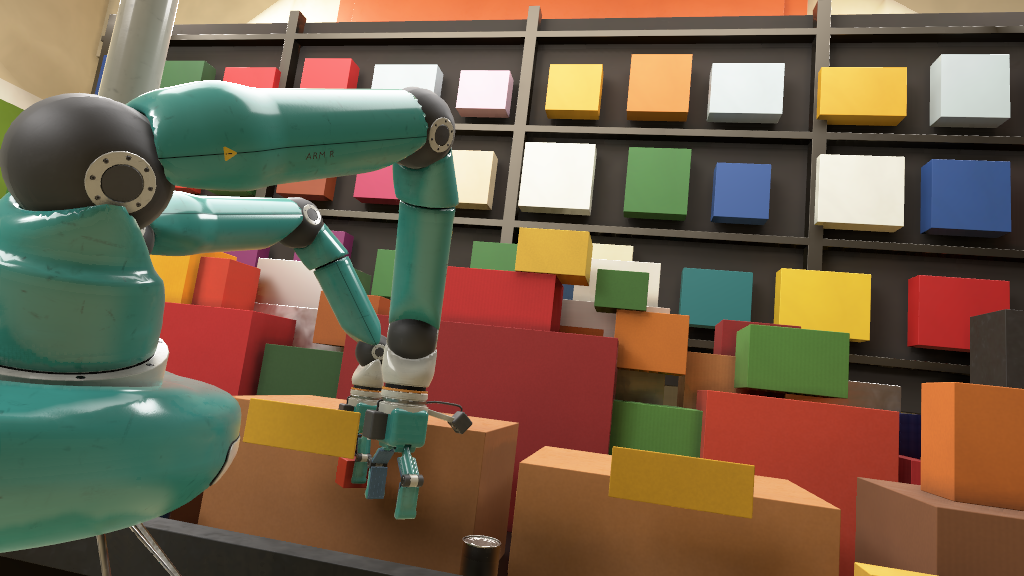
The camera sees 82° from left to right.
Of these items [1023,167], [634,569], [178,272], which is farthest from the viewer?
[1023,167]

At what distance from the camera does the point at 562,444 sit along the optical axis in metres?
1.678

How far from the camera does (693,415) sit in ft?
5.541

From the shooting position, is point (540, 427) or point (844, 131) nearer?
point (540, 427)

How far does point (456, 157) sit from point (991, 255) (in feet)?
7.869

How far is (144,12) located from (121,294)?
1.218 ft

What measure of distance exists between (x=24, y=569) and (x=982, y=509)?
1.773m

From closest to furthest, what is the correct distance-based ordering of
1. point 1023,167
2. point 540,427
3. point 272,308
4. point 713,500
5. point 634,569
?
point 713,500, point 634,569, point 540,427, point 272,308, point 1023,167

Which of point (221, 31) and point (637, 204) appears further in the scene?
point (221, 31)

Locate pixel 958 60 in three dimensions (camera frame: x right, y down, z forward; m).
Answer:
(1.954, -0.996, 2.565)

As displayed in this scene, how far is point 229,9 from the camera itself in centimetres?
420.1

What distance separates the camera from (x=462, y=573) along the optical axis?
3.335 feet

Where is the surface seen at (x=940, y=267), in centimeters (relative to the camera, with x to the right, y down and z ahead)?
(186.2, -8.9, 254.7)

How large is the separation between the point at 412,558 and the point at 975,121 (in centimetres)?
289.8

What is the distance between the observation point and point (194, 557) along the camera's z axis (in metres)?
1.006

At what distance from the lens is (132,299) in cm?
44.4

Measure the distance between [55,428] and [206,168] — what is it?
0.704 feet

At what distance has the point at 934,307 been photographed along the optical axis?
2417 millimetres

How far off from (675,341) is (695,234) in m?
1.069

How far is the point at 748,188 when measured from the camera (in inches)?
104.16

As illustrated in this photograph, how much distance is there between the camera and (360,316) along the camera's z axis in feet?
3.658

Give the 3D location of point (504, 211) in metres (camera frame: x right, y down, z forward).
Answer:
(-0.037, -0.379, 2.906)

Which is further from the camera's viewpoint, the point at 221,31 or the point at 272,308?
the point at 221,31
